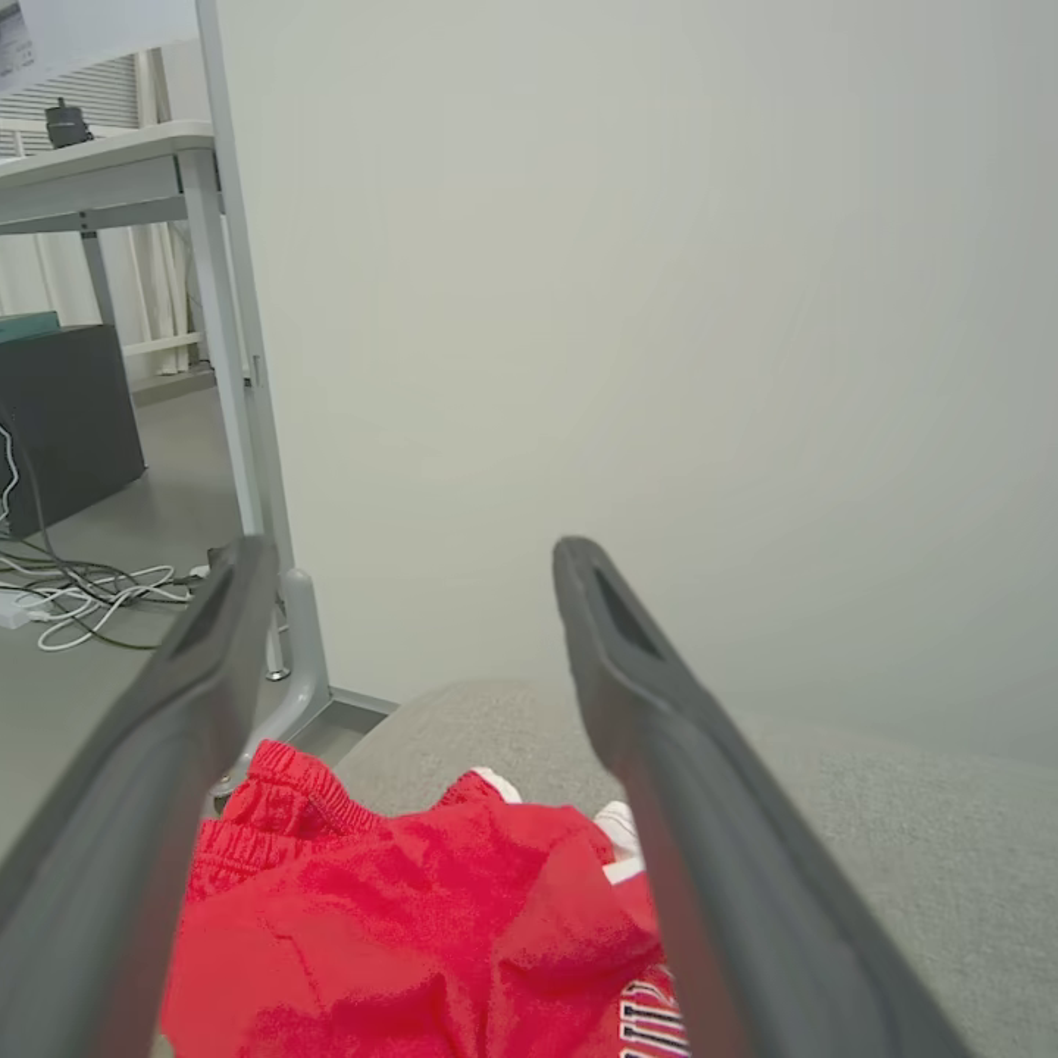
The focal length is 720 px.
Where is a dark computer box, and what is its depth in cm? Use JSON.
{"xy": [49, 379], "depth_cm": 174.8}
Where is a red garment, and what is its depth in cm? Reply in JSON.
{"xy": [415, 935], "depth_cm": 24.8}
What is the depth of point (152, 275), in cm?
324.6
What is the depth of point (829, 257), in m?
0.534
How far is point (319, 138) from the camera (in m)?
0.687
